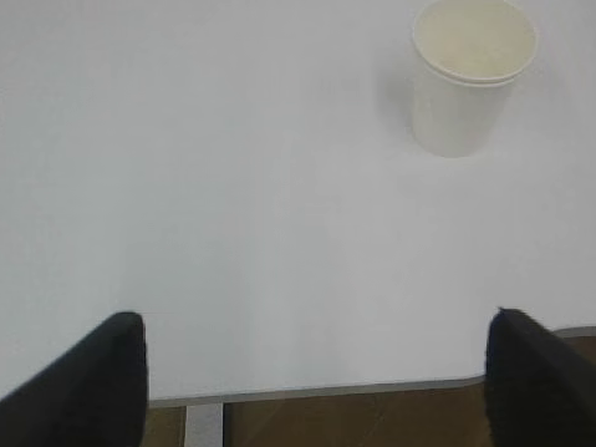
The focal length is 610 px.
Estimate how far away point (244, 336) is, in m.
0.367
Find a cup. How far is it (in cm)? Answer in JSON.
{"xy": [474, 41], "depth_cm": 40.8}
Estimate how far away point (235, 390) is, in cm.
35.0
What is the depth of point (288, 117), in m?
0.455
